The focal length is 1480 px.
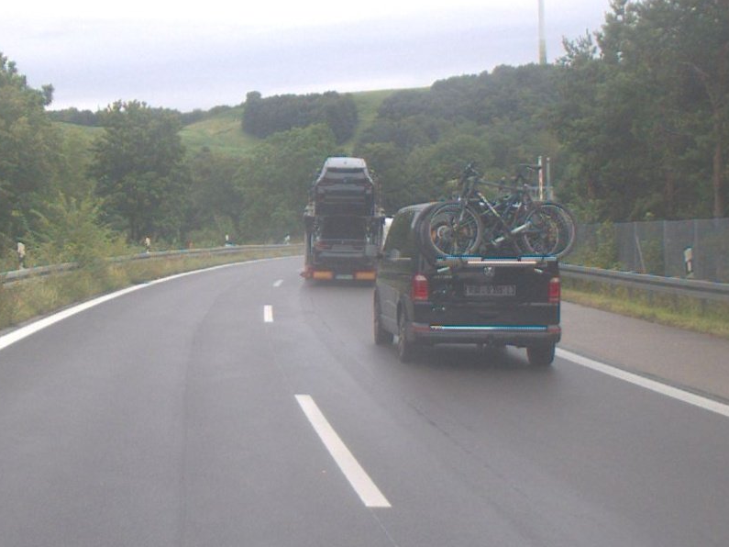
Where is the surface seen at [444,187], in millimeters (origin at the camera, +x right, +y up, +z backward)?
(875, 911, -16688)

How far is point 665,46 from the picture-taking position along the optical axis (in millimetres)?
41160

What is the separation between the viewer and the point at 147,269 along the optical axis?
44840mm

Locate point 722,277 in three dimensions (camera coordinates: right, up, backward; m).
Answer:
(6.26, -0.06, -27.04)

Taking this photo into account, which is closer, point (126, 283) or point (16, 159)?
point (126, 283)

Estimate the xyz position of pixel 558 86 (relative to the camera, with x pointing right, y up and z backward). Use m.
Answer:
(9.46, 8.79, -74.21)

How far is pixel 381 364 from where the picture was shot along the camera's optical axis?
1697 centimetres

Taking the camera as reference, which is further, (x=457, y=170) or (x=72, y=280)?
(x=72, y=280)

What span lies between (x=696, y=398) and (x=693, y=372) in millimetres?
2733

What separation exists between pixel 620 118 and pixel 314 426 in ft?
154

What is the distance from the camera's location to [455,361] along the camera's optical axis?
17.0m

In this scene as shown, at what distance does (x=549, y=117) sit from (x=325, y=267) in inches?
1324

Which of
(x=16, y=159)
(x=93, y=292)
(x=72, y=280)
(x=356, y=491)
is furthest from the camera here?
(x=16, y=159)

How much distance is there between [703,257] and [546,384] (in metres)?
17.6

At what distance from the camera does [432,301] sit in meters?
16.9

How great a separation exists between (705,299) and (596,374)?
1342 centimetres

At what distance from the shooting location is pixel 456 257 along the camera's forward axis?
1632cm

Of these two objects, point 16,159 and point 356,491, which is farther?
point 16,159

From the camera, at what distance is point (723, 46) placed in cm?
4017

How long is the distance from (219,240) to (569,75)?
65.5 feet

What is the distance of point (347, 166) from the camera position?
44.2 meters

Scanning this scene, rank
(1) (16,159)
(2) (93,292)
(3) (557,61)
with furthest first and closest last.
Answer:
(3) (557,61) > (1) (16,159) > (2) (93,292)

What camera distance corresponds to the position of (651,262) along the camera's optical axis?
117 ft
